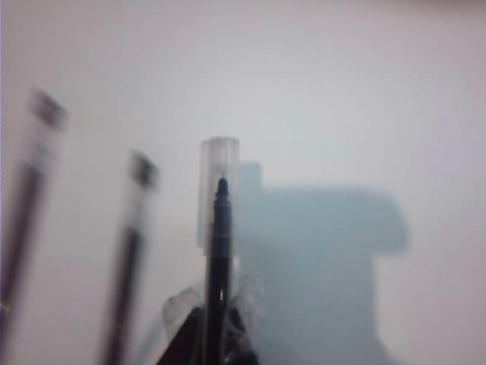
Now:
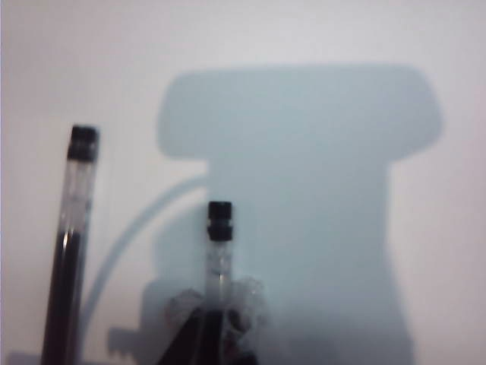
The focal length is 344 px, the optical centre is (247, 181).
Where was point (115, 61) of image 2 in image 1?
[93, 79]
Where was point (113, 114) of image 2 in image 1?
[85, 108]
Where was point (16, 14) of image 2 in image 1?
[39, 51]
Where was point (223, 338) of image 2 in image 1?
on the gripper
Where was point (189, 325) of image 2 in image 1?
on the gripper
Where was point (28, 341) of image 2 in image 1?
out of view
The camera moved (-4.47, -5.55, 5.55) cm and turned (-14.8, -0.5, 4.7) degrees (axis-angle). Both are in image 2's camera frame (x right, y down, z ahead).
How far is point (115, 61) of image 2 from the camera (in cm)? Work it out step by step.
Same point in image 1: (93, 79)
Lens distortion: small
With the camera's turn undone = (93, 79) rotated by (14.8, 0.5, -4.7) degrees = (66, -12)
Shift in y = -12 - 61 = -73 px
Pixels from centre = -12 - 181 = -193 px
Depth = (focal length * move down - pixels from centre * move ahead) / shift = (344 * (-5.55) - (-193) * 5.55) / (-73) = (-1909.2 - (-1071.15)) / (-73) = -838.05 / (-73) = 11.5 cm
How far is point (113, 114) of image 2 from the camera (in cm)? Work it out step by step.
Same point in image 1: (85, 108)
Lens distortion: small
With the camera's turn undone = (85, 108) rotated by (14.8, 0.5, -4.7) degrees = (65, 23)
Shift in y = 23 - 114 = -91 px
Pixels from centre = 23 - 181 = -158 px
Depth = (focal length * move down - pixels from centre * move ahead) / shift = (344 * (-5.55) - (-158) * 5.55) / (-91) = (-1909.2 - (-876.9)) / (-91) = -1032.3 / (-91) = 11.3 cm
